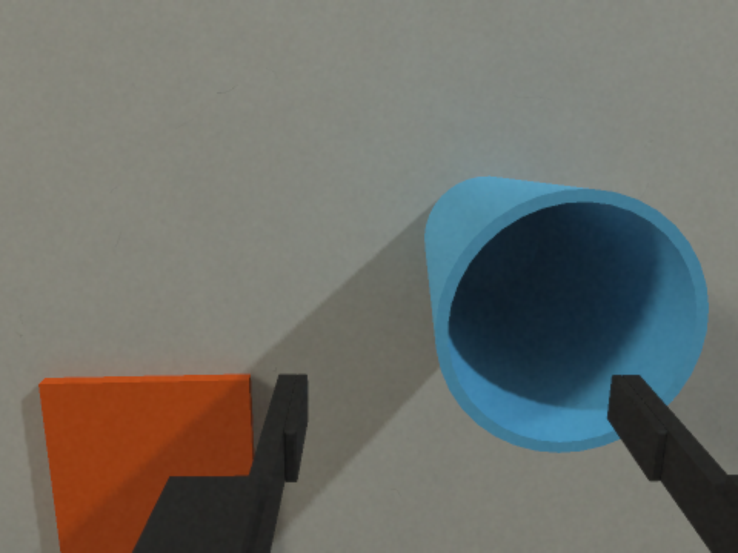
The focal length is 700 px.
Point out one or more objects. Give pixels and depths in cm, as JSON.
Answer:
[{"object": "tile", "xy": [137, 447], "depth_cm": 27.9}, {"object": "cup", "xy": [558, 306], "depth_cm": 23.5}]

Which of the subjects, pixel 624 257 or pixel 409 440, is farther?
pixel 409 440

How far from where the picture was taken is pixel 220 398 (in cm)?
27.6

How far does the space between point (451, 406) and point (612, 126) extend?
127mm

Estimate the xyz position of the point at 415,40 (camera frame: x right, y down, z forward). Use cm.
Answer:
(1.7, -8.4, 24.9)

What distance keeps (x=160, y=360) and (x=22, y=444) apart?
0.066m

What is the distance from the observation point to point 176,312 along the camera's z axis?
272 mm

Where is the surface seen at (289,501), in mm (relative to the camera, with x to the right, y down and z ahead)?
(-33, 95, 295)

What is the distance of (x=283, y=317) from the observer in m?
0.274

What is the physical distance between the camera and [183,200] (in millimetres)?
261

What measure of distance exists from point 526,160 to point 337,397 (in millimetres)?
119

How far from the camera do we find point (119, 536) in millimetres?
289

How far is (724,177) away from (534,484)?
0.485ft

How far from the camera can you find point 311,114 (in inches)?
10.03

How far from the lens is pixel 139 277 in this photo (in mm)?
268

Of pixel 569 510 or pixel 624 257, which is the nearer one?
pixel 624 257

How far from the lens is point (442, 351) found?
0.547ft
